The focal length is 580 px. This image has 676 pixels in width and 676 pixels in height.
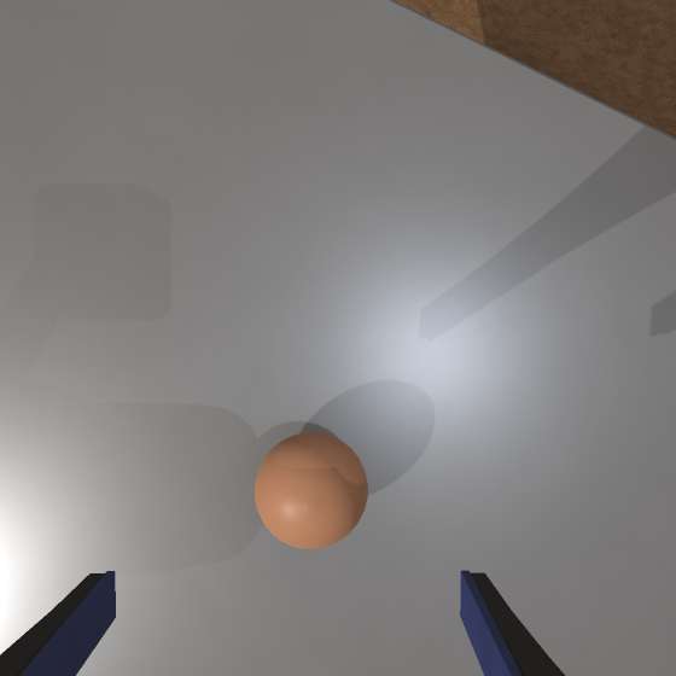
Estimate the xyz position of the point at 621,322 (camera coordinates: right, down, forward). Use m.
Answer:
(0.111, -0.006, 0.229)

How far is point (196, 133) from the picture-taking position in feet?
0.721

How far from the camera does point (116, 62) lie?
21.8cm

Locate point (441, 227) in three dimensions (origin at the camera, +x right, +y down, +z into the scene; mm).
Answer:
(40, -42, 225)

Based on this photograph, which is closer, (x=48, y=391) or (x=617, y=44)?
(x=48, y=391)

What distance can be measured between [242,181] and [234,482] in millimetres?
115

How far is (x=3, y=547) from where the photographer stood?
22.2 cm

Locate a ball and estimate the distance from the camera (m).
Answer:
[310,490], 0.187 m

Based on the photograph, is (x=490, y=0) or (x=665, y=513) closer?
(x=665, y=513)

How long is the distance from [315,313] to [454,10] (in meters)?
0.729

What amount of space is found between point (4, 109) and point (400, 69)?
148mm

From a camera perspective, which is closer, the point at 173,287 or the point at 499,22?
the point at 173,287

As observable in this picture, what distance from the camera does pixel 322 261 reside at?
223 mm

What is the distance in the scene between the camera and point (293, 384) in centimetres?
22.5

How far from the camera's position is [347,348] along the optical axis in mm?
225

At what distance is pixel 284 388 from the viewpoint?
224mm

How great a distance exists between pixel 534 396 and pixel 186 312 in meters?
0.138

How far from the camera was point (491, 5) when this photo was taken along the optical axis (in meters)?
0.743
